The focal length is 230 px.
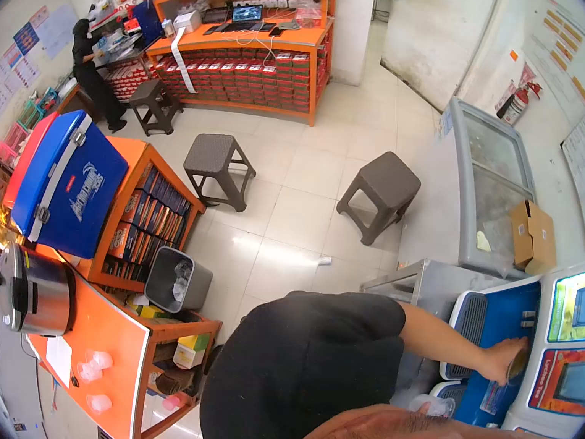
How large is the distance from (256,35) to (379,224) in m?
1.480

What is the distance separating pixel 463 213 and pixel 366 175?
1.793ft

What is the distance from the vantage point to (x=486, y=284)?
56.2 cm

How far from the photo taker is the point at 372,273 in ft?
4.728

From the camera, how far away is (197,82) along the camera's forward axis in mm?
1666

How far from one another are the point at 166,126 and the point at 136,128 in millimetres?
472

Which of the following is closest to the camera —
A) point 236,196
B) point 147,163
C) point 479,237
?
point 479,237

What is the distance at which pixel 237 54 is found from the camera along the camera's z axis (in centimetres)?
149.5

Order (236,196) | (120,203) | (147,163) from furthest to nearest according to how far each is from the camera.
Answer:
(236,196), (147,163), (120,203)

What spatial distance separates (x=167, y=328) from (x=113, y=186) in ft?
2.050

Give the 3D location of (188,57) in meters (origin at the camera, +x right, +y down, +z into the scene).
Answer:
(-0.963, -1.494, 1.619)

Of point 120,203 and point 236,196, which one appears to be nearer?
point 120,203

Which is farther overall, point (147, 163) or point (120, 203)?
point (147, 163)

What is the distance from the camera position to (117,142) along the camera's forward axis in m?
0.734

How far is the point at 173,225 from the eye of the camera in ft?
4.512

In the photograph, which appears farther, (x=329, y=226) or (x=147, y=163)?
(x=329, y=226)

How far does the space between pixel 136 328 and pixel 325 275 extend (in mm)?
1158

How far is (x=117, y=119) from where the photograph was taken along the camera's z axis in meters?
2.134

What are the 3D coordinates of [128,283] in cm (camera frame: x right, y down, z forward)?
(-89.8, 35.7, 101.8)

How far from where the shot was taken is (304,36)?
119.2 centimetres

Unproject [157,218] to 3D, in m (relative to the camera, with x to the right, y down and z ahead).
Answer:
(-0.763, -0.004, 1.165)

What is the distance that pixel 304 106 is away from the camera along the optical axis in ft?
5.554

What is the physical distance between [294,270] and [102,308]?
1.167 m
